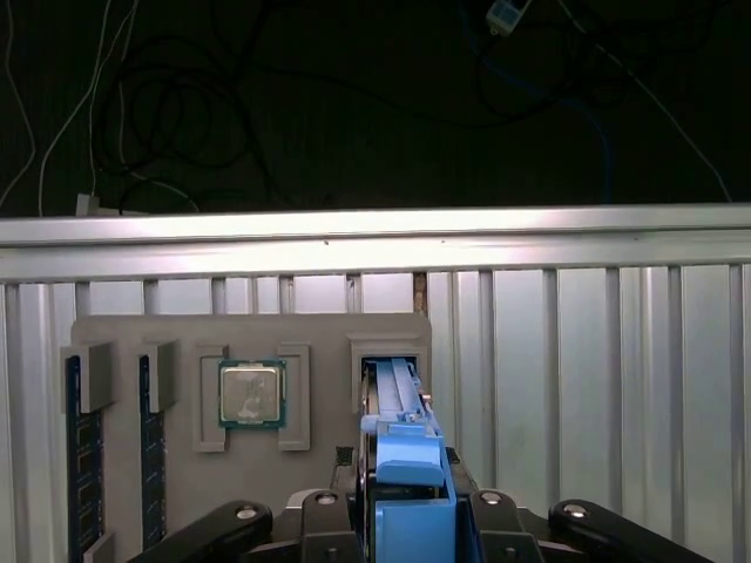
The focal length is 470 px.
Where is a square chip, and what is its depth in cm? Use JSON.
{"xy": [251, 386], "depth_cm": 25.5}
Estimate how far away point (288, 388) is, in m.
0.259
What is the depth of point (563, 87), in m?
1.125
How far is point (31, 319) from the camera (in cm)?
27.0
